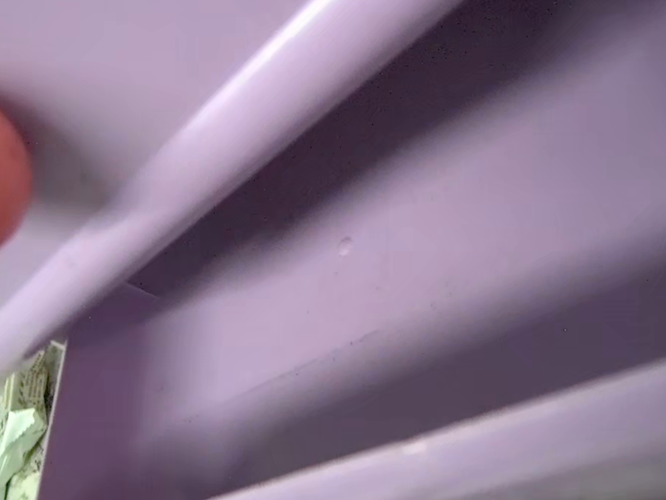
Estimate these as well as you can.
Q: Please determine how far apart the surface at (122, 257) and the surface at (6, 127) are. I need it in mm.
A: 32
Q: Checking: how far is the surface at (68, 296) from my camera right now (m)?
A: 0.096
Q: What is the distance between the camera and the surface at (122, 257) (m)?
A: 0.090
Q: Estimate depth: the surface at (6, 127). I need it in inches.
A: 2.5
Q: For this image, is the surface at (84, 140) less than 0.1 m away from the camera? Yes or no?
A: yes
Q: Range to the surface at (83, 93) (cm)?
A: 6.7
